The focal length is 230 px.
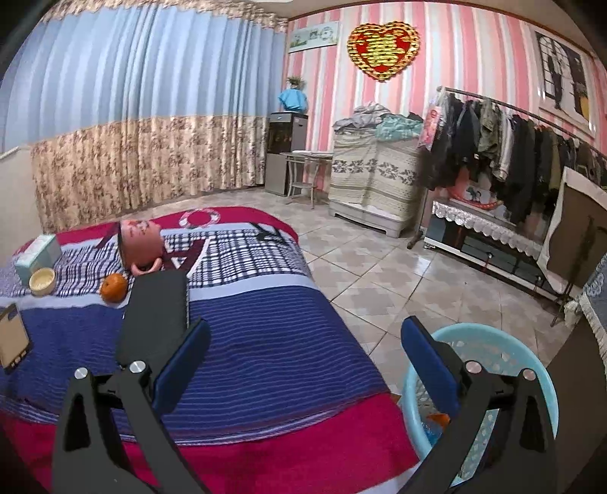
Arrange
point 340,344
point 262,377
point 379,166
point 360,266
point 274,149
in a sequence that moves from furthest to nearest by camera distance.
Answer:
point 274,149, point 379,166, point 360,266, point 340,344, point 262,377

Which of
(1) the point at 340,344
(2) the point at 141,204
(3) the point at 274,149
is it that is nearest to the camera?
(1) the point at 340,344

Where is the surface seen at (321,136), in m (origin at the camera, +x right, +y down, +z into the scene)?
(0.196, -1.318, 2.507)

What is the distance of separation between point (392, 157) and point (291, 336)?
1.761 metres

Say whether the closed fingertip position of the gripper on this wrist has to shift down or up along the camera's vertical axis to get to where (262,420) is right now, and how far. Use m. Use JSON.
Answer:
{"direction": "down", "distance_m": 0.093}

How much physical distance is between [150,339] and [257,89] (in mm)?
3014

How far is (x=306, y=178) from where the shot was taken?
261.1 centimetres

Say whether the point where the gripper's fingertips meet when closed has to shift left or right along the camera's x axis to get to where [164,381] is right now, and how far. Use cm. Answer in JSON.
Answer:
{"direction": "left", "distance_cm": 4.9}

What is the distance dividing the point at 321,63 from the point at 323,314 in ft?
9.709

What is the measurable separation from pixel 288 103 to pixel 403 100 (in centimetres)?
130.3

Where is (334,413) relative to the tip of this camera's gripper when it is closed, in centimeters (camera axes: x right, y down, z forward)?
(2.2, 9.4, 2.3)

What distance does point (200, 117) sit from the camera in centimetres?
205.1

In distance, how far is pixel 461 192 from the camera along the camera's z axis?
169.6cm

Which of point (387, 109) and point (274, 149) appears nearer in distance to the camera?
point (387, 109)

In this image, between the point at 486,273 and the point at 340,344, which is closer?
the point at 340,344

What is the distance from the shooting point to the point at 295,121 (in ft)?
7.902

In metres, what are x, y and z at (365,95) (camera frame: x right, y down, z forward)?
(0.630, -1.598, 2.005)

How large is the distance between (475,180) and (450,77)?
39.54 inches

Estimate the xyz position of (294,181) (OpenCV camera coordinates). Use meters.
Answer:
(-0.122, -0.779, 2.630)

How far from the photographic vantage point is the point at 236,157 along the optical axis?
258.6cm

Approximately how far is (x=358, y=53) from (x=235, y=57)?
1390 millimetres

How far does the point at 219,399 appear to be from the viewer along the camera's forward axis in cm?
15.3

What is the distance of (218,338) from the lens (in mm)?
214

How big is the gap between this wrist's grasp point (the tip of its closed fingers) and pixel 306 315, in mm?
136

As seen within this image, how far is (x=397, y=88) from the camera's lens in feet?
5.790

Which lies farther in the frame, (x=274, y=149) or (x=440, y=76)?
(x=274, y=149)

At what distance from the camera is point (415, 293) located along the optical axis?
1173 millimetres
